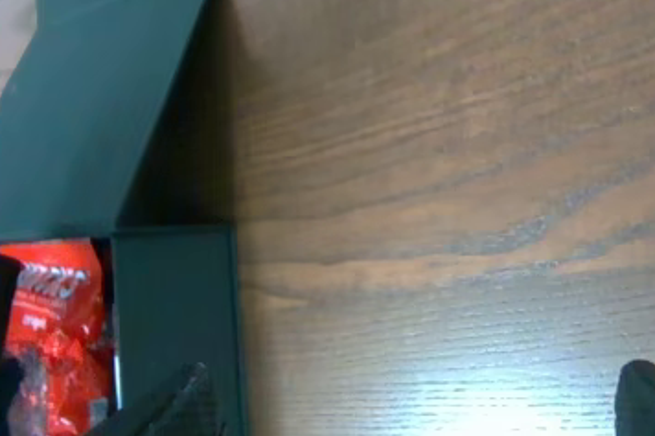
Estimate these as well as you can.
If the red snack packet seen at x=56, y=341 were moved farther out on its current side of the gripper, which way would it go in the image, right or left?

left

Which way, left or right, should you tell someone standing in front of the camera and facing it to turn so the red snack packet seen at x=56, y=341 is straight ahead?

right

